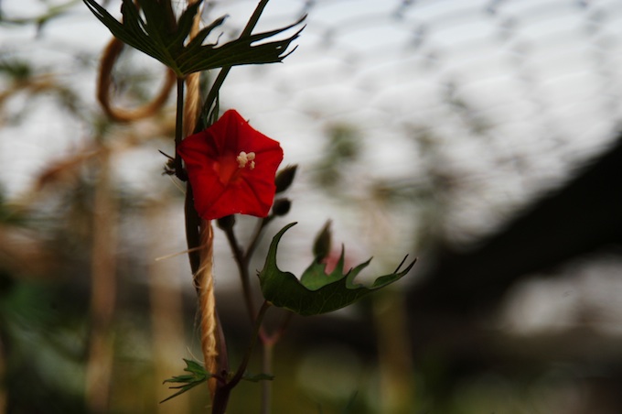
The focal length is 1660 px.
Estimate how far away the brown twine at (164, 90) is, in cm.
48.7
